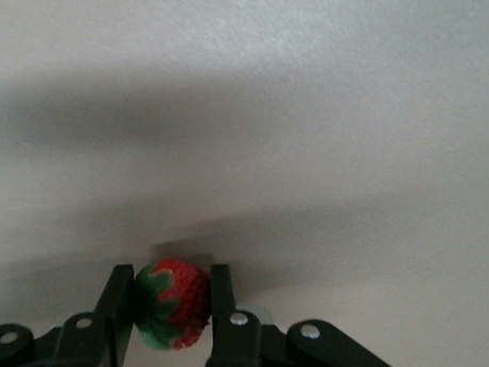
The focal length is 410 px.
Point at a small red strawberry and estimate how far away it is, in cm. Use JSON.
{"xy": [171, 286], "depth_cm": 14.1}
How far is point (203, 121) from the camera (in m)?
0.16
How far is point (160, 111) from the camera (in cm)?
15.9
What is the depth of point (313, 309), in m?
0.17
